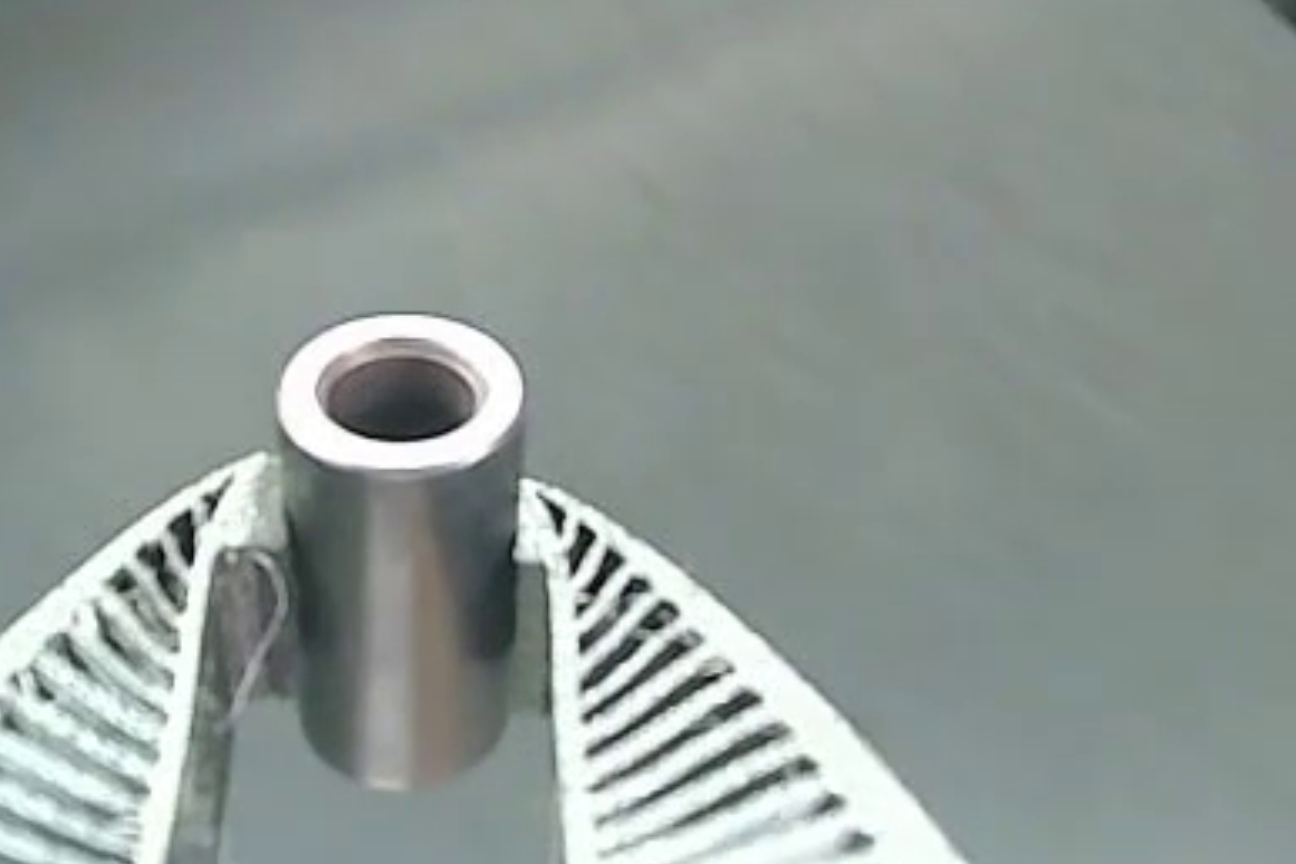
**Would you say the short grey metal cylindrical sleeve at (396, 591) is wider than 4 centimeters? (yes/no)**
No

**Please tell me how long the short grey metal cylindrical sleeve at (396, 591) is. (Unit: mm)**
Approx. 40 millimeters

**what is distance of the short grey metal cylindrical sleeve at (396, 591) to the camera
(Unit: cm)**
Approx. 11.7 centimeters

